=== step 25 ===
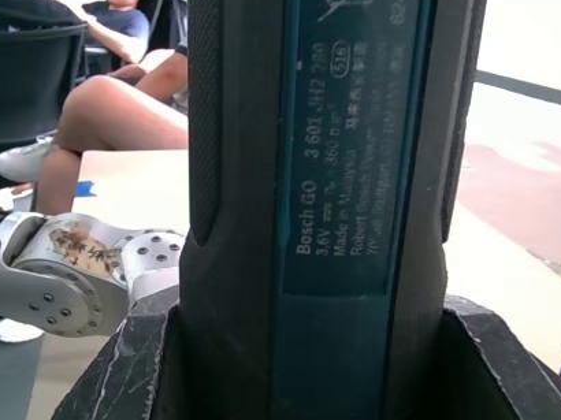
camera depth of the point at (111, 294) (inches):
10.7
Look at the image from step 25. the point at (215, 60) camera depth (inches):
2.4
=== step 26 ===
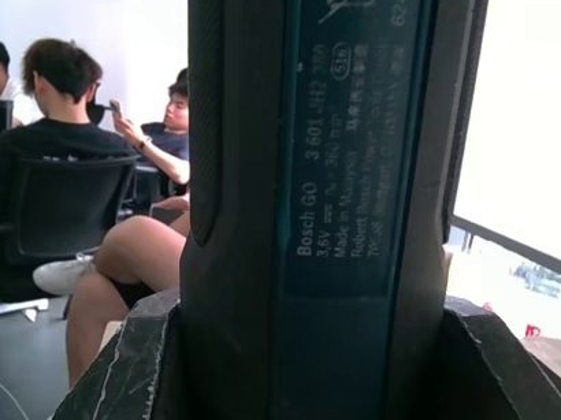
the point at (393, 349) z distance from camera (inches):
2.7
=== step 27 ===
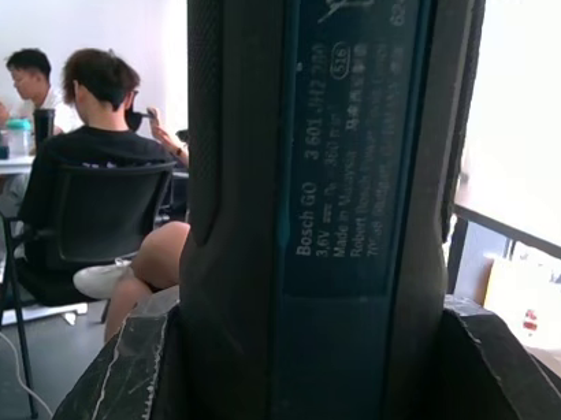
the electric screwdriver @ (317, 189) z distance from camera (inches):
2.4
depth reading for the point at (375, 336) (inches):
2.6
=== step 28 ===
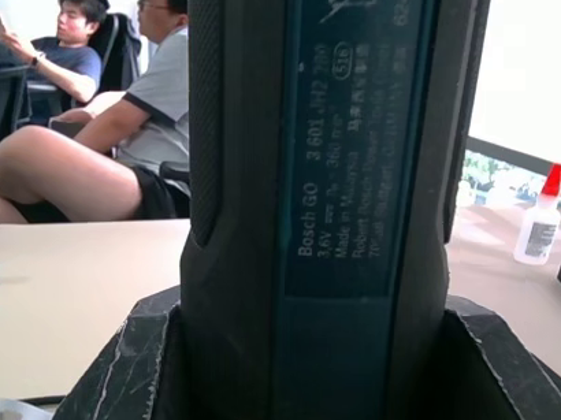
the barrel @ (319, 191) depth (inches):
2.3
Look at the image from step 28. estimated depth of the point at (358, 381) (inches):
2.6
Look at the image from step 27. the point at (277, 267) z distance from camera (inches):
2.5
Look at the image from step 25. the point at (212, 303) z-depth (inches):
2.7
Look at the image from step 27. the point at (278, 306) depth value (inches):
2.5
